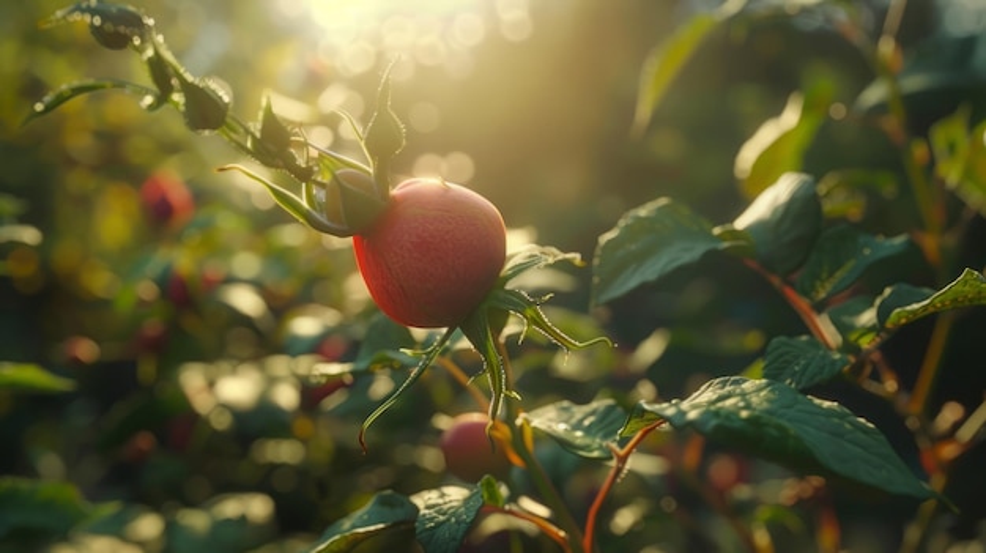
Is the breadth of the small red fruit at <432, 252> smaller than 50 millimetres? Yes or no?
Yes
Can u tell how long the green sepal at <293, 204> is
24 millimetres
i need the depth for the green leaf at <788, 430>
193 millimetres
